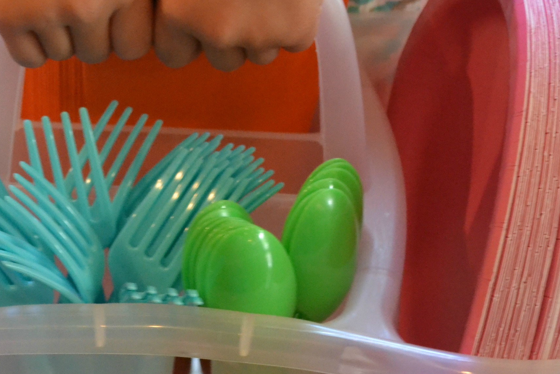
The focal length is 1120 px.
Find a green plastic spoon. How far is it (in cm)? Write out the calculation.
Location: (323, 251)
Opposite edges: (318, 321), (327, 187)
Apparent span = √((327 − 318)² + (321 − 187)²) = 134 px
Real span ≈ 6.0 cm
Depth = focal length × real span / apparent span = 1120 × 6.0 / 134 = 50.1 cm
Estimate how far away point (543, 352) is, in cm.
46.3
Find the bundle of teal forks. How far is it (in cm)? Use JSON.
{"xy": [69, 257], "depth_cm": 47.6}
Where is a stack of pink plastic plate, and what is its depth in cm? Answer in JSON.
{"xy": [512, 152], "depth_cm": 45.3}
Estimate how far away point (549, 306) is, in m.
0.46
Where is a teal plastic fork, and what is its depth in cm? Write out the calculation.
Location: (94, 164)
Opposite edges: (67, 112), (116, 234)
Apparent span = √((116 − 67)² + (234 − 112)²) = 131 px
Real span ≈ 5.9 cm
Depth = focal length × real span / apparent span = 1120 × 5.9 / 131 = 50.4 cm
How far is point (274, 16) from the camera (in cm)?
52.4
